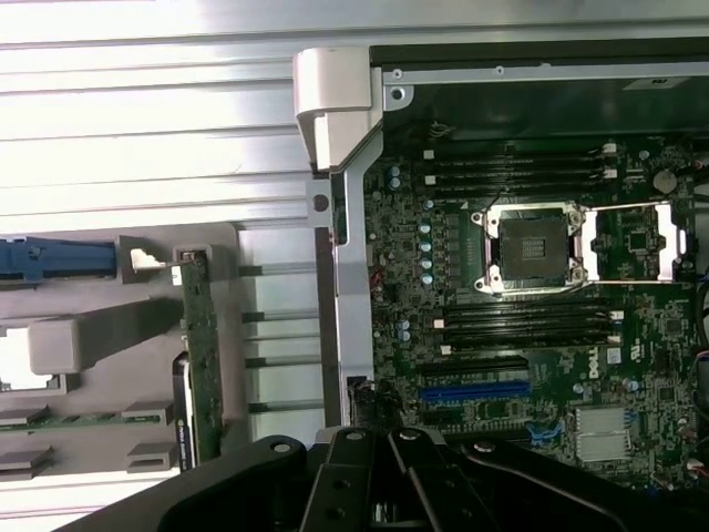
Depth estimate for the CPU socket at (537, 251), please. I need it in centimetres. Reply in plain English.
Looks like 36.2 cm.

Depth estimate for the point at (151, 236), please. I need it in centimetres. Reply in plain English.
Looks like 36.8 cm.

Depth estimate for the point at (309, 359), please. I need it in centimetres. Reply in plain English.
Looks like 38.0 cm.

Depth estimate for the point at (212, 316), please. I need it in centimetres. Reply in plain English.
Looks like 34.4 cm.

